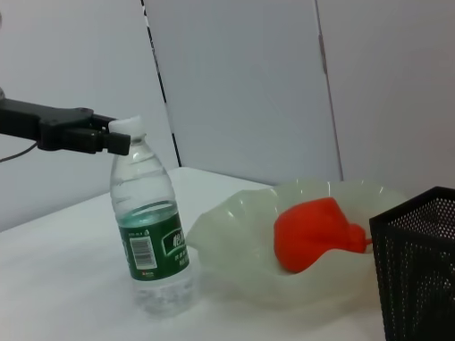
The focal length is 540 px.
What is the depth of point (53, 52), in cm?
90.5
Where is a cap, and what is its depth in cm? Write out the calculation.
Pixel: (130, 127)
Edge pixels: (113, 132), (143, 126)
Size in pixels = sqrt((143 - 113)**2 + (132 - 126)**2) = 31 px
True size ~ 2.8 cm
Depth = focal length * true size / size in pixels = 540 * 2.8 / 31 = 48.8 cm
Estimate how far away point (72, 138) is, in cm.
48.5
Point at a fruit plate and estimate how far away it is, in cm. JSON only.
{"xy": [231, 236], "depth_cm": 58.9}
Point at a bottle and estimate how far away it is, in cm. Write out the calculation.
Pixel: (142, 194)
Edge pixels: (125, 120), (169, 315)
Size in pixels = sqrt((169 - 125)**2 + (315 - 120)**2) = 200 px
True size ~ 18.9 cm
Depth = focal length * true size / size in pixels = 540 * 18.9 / 200 = 51.0 cm
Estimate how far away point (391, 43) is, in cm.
56.6
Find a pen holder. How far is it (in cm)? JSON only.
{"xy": [417, 234], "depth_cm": 33.0}
